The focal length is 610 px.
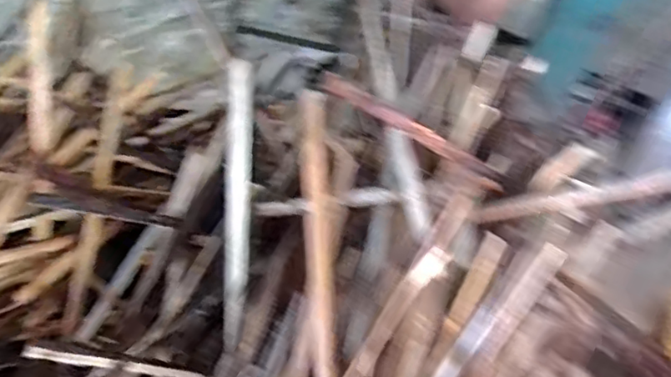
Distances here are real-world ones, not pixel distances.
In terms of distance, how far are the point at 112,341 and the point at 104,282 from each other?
0.12m

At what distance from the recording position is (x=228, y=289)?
26.43 inches

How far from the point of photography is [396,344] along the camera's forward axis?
0.61 metres

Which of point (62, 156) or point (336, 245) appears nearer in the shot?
point (336, 245)

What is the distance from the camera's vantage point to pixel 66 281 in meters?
0.82

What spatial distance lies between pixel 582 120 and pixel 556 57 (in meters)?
0.22

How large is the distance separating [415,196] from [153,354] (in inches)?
14.05

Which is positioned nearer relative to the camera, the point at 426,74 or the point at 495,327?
the point at 495,327

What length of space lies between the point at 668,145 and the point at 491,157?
35.82 inches

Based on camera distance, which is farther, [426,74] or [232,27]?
[232,27]

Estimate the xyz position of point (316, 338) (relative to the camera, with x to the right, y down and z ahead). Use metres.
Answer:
(-0.019, 0.152, 0.614)

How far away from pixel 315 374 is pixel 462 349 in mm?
147

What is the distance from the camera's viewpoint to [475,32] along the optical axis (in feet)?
2.95

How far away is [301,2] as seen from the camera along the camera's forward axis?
195.3cm

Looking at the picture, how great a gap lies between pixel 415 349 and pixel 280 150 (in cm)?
39.8

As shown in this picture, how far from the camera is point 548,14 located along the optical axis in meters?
1.54

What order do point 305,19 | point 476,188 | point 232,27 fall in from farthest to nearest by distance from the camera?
point 305,19
point 232,27
point 476,188

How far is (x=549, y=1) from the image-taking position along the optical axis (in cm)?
151.5

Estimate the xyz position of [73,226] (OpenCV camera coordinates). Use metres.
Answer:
(-0.371, 0.054, 0.859)

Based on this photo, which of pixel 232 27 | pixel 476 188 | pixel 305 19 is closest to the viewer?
pixel 476 188

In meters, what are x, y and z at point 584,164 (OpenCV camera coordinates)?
(0.313, -0.030, 0.763)

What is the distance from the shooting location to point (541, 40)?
1.58 metres

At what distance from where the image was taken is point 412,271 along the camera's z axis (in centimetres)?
60.7
